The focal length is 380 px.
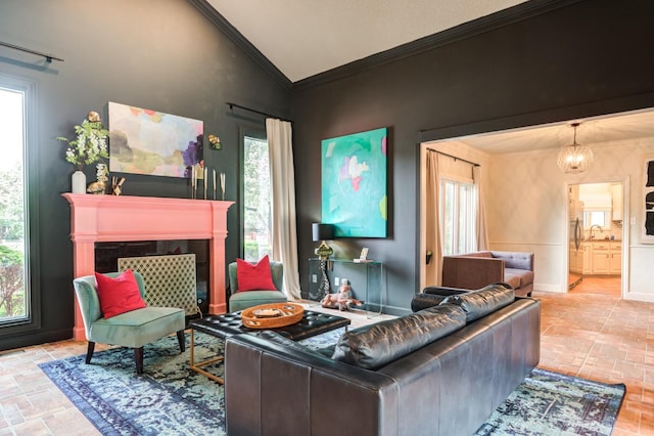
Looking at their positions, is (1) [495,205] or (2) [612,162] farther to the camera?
(1) [495,205]

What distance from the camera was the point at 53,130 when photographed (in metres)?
4.11

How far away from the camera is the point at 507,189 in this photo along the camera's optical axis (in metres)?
7.89

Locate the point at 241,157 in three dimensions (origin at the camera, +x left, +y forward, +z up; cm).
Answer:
(130, 578, 93)

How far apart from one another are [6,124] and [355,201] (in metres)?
4.16

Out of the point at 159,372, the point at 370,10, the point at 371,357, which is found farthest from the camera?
the point at 370,10

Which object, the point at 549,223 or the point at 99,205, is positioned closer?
the point at 99,205

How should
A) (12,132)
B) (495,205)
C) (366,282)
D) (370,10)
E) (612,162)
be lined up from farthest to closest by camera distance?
(495,205) > (612,162) > (366,282) > (370,10) > (12,132)

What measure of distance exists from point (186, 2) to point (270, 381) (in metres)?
5.34

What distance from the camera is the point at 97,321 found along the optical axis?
3299 millimetres

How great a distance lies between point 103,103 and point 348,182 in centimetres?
330

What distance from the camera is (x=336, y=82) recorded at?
5895mm

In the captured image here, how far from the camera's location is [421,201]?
4.96 m

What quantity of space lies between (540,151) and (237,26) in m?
5.97

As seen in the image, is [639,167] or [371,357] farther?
[639,167]

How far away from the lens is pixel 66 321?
4195 millimetres

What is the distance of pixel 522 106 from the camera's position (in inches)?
163

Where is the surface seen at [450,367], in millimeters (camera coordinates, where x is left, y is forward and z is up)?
(-581, 1785, -707)

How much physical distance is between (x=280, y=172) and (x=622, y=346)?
16.1 feet

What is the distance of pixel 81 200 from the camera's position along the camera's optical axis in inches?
160

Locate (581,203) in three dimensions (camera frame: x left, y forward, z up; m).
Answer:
(-6.27, 9.30, 0.36)

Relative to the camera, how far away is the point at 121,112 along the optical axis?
4543 millimetres

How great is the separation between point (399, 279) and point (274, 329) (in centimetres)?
260
